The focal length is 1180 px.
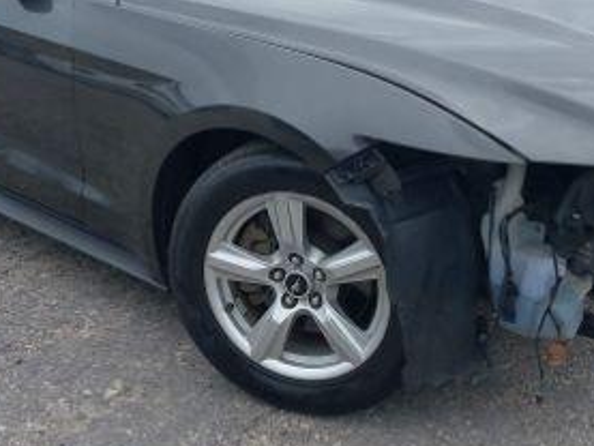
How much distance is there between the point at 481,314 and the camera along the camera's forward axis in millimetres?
3007

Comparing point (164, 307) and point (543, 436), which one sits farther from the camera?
point (164, 307)

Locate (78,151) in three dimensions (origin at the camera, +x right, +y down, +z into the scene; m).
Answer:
(-0.67, -0.22, 3.62)

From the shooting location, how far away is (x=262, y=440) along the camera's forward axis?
3.16 meters

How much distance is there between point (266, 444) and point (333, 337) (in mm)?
330

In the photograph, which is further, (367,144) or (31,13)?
(31,13)

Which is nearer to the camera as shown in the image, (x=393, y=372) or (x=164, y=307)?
(x=393, y=372)

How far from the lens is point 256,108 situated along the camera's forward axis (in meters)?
3.00

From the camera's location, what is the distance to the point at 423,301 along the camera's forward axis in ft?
9.44

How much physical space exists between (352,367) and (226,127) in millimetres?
709

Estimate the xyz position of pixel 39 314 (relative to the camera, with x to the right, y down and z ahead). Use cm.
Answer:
(-83, 29, 384)

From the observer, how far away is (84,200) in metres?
3.66

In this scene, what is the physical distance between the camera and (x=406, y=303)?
9.42 feet

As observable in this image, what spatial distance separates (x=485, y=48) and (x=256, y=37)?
0.61 m

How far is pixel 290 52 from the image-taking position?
3.02 metres

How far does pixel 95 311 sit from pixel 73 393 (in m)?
0.50

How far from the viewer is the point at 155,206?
342cm

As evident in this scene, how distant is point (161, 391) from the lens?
340cm

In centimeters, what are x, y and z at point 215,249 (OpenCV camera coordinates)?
(-22, 7, 323)

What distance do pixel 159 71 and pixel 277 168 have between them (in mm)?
511

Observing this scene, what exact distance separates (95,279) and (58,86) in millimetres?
776
